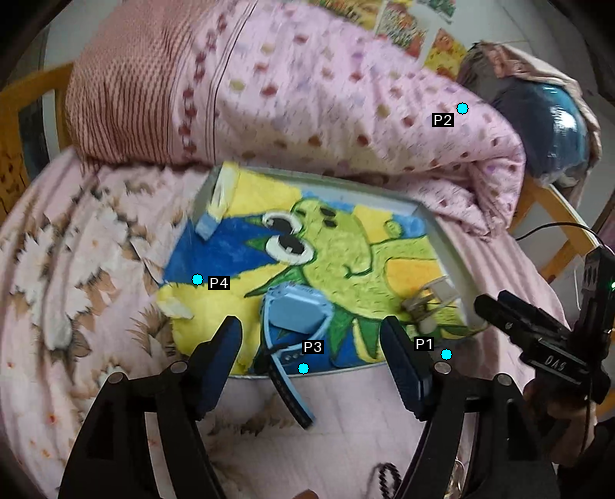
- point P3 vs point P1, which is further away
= point P1
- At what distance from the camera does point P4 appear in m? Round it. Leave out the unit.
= 0.19
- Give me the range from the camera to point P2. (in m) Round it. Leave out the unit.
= 0.26
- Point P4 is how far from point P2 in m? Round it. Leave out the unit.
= 0.44
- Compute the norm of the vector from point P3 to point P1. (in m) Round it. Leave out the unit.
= 0.17
